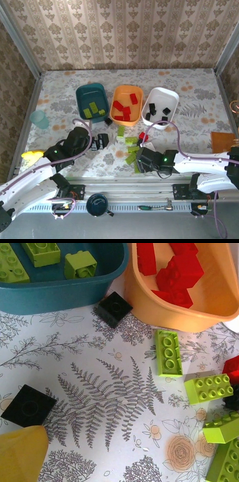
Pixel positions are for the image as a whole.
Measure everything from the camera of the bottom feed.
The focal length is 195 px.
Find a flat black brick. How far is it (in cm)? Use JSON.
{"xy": [29, 404], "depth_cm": 16.9}
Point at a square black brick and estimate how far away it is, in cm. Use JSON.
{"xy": [114, 307], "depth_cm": 23.5}
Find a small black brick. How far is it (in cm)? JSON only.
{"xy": [238, 395], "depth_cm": 26.3}
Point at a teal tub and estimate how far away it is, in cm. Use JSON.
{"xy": [52, 291], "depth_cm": 17.5}
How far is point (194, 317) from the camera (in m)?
0.234
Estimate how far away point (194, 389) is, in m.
0.246
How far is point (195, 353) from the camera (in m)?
0.291
